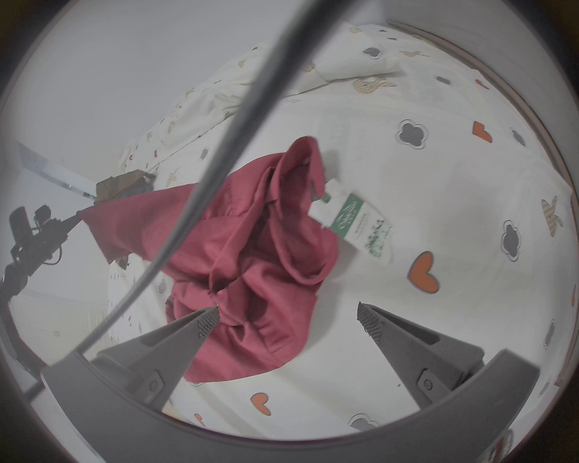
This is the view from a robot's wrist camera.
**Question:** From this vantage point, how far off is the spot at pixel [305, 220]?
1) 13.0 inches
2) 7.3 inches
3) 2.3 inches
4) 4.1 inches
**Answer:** 2

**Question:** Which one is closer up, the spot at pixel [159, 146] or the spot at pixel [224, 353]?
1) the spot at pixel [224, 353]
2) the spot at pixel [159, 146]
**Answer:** 1

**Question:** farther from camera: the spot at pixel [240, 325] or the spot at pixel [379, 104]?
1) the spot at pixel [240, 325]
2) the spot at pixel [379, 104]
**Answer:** 2

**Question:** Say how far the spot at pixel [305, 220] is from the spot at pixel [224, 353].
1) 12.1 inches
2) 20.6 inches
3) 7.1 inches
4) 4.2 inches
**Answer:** 3

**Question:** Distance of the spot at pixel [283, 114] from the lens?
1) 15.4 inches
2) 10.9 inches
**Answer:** 2

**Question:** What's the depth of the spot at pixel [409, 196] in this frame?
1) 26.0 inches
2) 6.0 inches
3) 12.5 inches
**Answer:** 2

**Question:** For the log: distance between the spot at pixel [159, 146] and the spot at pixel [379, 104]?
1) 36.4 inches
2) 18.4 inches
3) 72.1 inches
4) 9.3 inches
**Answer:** 1

